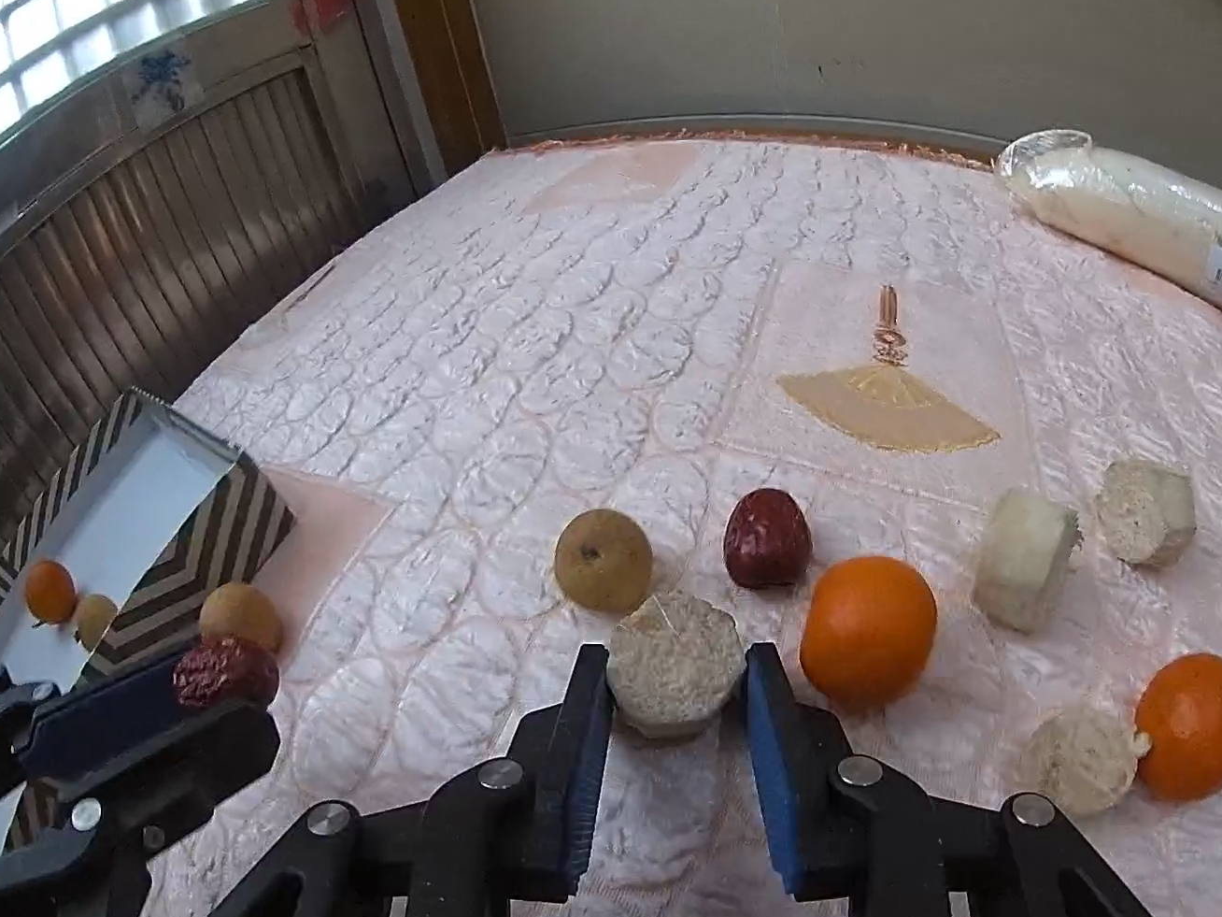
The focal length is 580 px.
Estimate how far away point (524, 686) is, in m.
0.132
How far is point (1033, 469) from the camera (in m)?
0.153
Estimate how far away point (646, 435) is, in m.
0.184
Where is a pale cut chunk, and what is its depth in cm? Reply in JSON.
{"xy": [673, 663], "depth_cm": 11.3}
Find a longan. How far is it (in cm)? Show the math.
Pixel: (604, 559)
Edge pixels: (595, 613), (613, 509)
Span in the image = sqrt((613 - 595)^2 + (613 - 509)^2) = 106 px
True span ≈ 2.5 cm
Distance = focal length * true span / span in the image = 580 * 2.5 / 106 = 13.7 cm
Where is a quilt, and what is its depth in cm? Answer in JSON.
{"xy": [568, 340], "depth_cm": 22.7}
